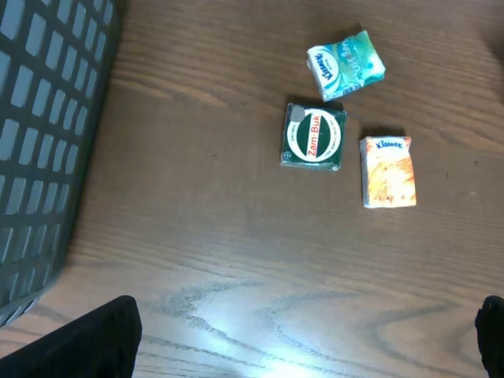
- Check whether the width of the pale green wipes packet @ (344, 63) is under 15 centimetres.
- yes
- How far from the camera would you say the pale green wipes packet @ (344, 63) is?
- about 36 centimetres
